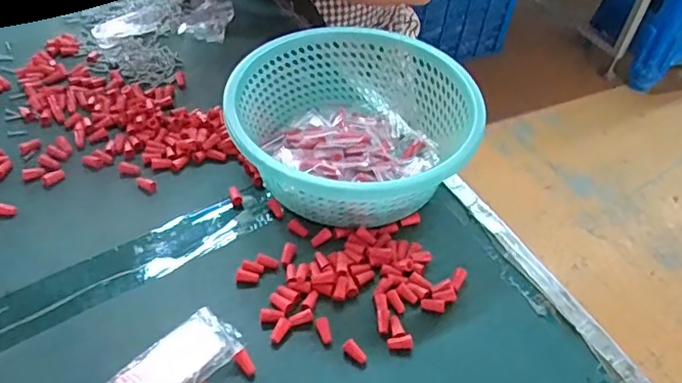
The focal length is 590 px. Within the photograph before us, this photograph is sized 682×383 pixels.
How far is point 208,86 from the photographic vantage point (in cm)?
81.2

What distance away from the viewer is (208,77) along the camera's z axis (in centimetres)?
82.9

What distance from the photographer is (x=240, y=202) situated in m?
0.652

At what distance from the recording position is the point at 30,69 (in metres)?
0.789

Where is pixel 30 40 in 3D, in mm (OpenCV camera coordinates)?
(-446, -217, 845)

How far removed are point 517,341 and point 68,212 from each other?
18.98 inches

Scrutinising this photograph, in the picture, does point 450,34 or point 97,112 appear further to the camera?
point 450,34

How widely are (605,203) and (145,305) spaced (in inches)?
58.53

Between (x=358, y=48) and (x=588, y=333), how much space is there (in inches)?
16.42

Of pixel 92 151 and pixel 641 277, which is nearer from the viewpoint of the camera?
pixel 92 151

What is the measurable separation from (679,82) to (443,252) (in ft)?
7.094

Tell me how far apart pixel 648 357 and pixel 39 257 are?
1.423m

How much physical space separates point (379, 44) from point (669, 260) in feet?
4.237

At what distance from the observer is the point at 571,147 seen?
6.663 ft

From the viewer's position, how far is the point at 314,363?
1.739ft

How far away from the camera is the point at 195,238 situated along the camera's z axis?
0.621 meters

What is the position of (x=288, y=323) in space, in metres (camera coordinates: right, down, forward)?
(-0.048, 0.121, 0.540)

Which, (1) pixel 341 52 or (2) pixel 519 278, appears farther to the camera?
(1) pixel 341 52

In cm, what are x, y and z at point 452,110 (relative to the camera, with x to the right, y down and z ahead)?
(13.1, -9.6, 69.6)

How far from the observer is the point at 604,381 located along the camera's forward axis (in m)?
0.528

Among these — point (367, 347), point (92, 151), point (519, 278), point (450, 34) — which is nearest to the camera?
point (367, 347)

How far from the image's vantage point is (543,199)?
1.759 metres

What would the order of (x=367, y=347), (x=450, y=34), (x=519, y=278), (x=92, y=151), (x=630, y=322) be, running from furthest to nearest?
(x=450, y=34) → (x=630, y=322) → (x=92, y=151) → (x=519, y=278) → (x=367, y=347)
